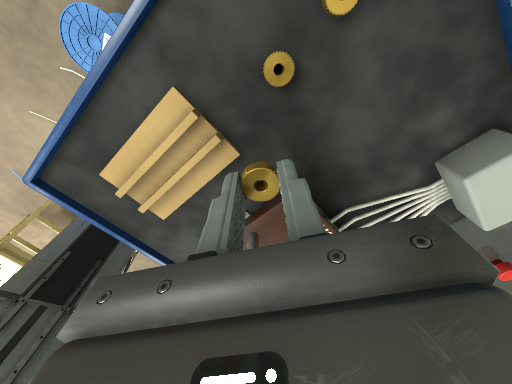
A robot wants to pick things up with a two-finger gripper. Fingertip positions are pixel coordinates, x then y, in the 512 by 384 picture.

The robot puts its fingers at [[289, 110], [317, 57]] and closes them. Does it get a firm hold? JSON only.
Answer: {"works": false, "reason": "misses"}

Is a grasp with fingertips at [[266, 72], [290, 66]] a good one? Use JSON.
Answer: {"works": false, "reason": "too_narrow"}

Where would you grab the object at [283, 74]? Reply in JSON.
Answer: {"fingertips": [[264, 94], [293, 40]]}

